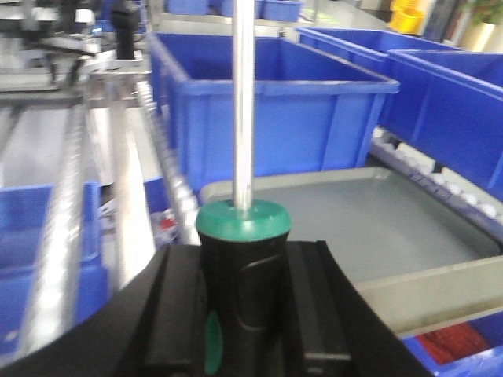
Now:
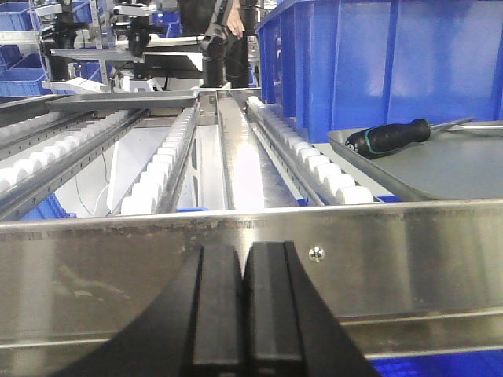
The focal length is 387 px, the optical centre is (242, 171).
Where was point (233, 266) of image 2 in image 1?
on the gripper
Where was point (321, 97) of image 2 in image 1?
[198, 157]
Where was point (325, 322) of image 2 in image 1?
on the gripper
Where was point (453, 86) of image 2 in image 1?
[292, 146]
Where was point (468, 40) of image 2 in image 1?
[301, 117]
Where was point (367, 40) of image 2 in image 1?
[230, 120]
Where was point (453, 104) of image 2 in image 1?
[292, 158]
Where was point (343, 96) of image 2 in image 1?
[214, 157]
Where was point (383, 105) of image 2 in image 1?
hidden
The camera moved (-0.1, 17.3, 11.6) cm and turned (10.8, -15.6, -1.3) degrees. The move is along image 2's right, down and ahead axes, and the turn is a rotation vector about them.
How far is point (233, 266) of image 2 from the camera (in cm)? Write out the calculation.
Match in image 1: it moves with the camera, so can't triangulate
Depth ~ 9.7 cm
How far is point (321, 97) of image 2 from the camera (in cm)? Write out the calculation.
Match in image 1: (198, 157)
Lens distortion: small
Without the rotation = (198, 157) rotated by (-10.8, 15.6, 1.3) degrees = (304, 231)
Disparity in y = 231 - 97 = 134 px
Pixels from centre = 231 - 171 = 60 px
Depth = (focal length * move down - pixels from centre * move ahead) / disparity = (387 * 17.3 - 60 * 11.6) / 134 = (6695.1 - 696) / 134 = 5999.1 / 134 = 44.8 cm
